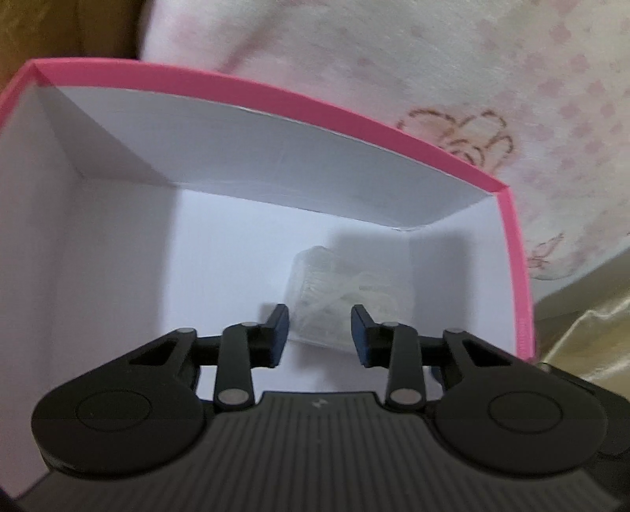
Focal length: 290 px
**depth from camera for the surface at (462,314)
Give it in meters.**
Looks like 0.182 meters.

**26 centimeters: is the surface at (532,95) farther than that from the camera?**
No

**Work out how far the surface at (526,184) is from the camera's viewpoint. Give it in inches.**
Close to 6.9 inches.

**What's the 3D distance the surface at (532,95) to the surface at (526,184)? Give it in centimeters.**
My estimate is 8.2 centimeters.

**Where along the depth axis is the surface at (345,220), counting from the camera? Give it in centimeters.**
It's about 22.2 centimeters away.

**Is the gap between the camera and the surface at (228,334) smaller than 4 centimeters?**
No

